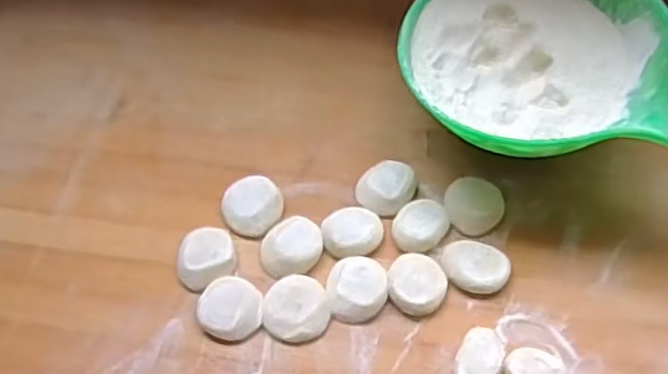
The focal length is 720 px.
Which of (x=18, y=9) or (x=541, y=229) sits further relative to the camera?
(x=18, y=9)

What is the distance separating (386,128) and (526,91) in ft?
0.333

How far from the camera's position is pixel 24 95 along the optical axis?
54.6 cm

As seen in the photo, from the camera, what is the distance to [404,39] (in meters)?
0.474

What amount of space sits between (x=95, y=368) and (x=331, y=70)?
26.5 centimetres

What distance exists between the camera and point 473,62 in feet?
1.567

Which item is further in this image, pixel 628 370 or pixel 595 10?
pixel 595 10

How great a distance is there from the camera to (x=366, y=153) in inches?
19.63

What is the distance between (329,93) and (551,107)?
0.163m

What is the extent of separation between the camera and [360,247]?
45.3cm

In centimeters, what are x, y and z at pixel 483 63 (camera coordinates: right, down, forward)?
(10.1, -8.3, 47.8)

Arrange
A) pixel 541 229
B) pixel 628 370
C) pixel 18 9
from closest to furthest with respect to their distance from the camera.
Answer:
pixel 628 370
pixel 541 229
pixel 18 9

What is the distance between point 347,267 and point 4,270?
0.225 metres

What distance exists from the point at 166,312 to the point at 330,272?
0.105 m

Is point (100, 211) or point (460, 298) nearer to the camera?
point (460, 298)

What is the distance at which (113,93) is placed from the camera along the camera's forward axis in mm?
541

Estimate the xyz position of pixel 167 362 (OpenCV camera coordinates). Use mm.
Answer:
(-99, 104, 434)

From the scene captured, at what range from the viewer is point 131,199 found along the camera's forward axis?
0.496 metres

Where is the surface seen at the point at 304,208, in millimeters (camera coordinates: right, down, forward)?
(-20, 14, 478)

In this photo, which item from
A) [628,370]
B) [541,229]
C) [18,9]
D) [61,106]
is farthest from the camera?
[18,9]

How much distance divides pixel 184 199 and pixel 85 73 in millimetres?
141

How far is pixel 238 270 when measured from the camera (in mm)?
460

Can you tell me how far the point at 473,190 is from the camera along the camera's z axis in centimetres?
46.5
